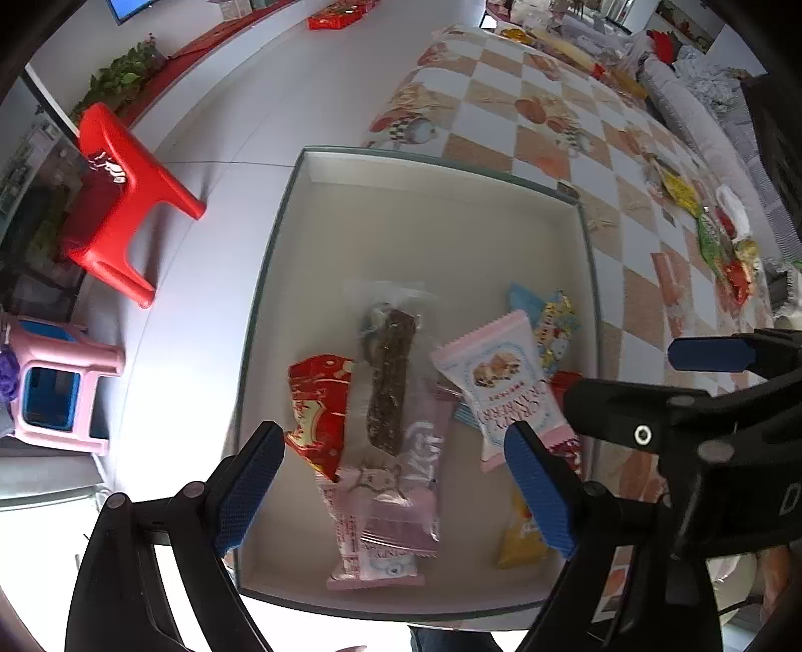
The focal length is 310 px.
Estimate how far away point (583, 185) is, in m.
0.231
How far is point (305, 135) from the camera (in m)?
0.889
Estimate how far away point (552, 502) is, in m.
0.068
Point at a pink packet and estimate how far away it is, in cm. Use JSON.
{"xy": [386, 507], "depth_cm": 13.7}
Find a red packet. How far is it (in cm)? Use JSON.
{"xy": [316, 401], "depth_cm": 13.9}
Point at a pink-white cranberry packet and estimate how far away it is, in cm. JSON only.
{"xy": [502, 386], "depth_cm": 14.8}
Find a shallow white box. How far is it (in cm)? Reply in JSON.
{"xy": [440, 165], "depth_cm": 18.1}
